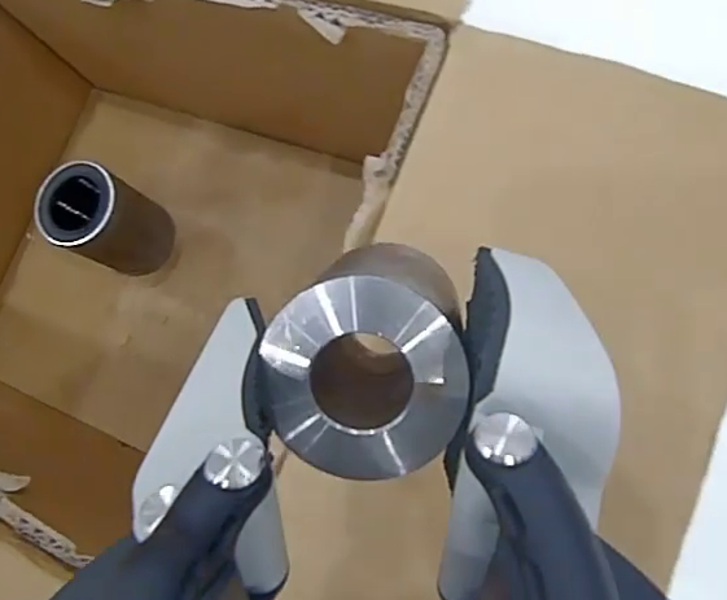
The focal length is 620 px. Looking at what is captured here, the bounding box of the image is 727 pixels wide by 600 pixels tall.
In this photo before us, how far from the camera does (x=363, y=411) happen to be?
10.2 cm

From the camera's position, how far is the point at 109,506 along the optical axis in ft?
0.916

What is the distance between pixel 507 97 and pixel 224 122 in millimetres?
256

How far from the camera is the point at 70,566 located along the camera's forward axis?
8.76 inches

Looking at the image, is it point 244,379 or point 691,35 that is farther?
point 691,35

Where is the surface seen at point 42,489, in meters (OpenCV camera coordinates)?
(-0.141, 0.082, 0.267)

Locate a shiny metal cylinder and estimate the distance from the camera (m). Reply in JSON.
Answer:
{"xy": [367, 390], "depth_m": 0.105}

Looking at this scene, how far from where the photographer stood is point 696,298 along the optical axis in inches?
7.18

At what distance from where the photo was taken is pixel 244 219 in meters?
0.405

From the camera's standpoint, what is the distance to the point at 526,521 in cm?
7.5

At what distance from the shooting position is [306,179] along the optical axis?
0.399 meters

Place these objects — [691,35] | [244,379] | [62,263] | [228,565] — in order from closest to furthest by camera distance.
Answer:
[228,565] < [244,379] < [691,35] < [62,263]

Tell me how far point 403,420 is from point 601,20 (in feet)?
1.221

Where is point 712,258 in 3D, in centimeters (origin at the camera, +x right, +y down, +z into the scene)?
(10.7, -1.3, 18.4)

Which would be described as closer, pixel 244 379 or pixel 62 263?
pixel 244 379

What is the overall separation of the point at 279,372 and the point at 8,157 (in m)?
0.396

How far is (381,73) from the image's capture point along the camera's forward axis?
0.885 feet

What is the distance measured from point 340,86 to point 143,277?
0.652 feet
